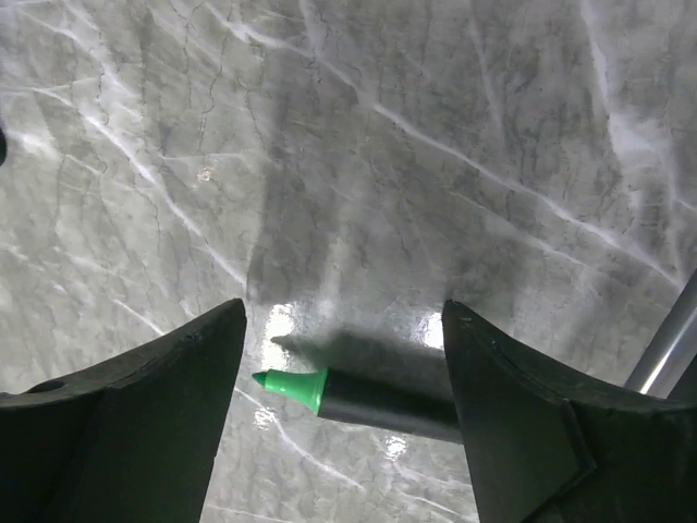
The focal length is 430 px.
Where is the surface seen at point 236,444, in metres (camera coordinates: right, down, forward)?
(-0.053, 0.081, 0.188)

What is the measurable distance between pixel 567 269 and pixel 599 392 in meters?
0.08

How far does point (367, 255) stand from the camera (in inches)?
5.71

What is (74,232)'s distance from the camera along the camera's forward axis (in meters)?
0.16

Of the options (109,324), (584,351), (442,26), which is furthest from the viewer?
(109,324)

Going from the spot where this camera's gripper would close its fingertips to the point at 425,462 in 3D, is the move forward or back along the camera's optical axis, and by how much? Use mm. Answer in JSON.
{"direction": "forward", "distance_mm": 29}

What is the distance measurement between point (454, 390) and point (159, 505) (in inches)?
3.24

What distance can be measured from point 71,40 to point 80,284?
0.09 meters

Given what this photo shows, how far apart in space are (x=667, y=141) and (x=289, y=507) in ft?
0.68

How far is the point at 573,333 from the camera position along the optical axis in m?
0.15

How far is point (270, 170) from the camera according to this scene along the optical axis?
0.14 meters

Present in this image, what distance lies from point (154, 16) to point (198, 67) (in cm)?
1.8

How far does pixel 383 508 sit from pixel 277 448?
0.185 ft

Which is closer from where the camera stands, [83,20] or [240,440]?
[83,20]

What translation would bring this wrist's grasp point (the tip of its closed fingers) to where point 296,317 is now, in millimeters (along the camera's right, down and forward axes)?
(-17, 3, 9)

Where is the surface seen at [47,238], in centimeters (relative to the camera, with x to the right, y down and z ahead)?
(-11.5, -0.8, 15.8)

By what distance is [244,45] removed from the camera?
0.12 meters

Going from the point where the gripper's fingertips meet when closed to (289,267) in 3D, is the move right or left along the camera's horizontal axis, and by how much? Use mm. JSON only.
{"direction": "left", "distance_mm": 18}

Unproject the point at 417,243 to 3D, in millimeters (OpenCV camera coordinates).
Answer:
(20, -5, 141)

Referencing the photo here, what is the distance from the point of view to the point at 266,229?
0.478 feet

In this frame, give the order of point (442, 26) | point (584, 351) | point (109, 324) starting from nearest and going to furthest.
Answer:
1. point (442, 26)
2. point (584, 351)
3. point (109, 324)

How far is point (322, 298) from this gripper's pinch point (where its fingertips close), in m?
0.009

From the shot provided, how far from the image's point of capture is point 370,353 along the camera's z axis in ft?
0.53

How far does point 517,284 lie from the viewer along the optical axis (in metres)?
0.14

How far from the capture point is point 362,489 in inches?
7.46

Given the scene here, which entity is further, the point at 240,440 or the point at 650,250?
the point at 240,440
